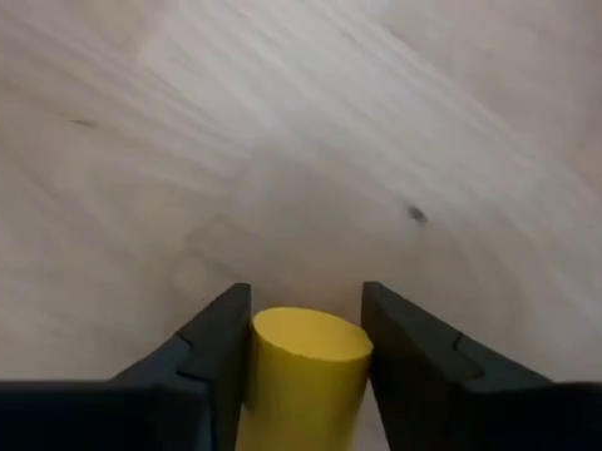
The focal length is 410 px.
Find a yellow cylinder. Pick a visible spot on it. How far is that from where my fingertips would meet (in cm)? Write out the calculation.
Where the fingertips would meet: pixel (308, 297), depth ≈ 10.9 cm
Yellow cylinder: pixel (310, 352), depth ≈ 8.5 cm
Forward = object depth - fingertip depth = 8.5 - 10.9 = -2.4 cm
Right of the fingertips ≈ -0.2 cm
Down from the fingertips ≈ 0.7 cm
Straight-line distance = sqrt(forward^2 + right^2 + down^2) = sqrt((-2.4)^2 + (-0.2)^2 + 0.7^2) = 2.5 cm
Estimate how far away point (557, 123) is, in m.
0.11
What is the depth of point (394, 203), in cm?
11.5
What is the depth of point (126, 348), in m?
0.13
